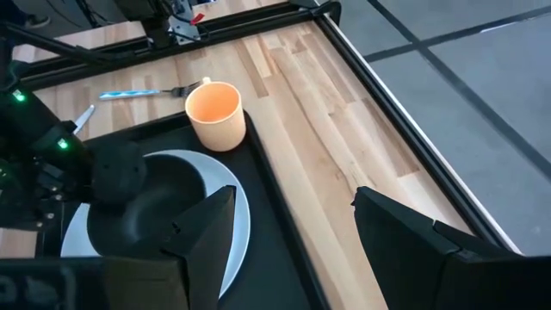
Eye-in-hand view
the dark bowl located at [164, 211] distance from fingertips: 36.8 cm
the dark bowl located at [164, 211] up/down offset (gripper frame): down by 17.6 cm
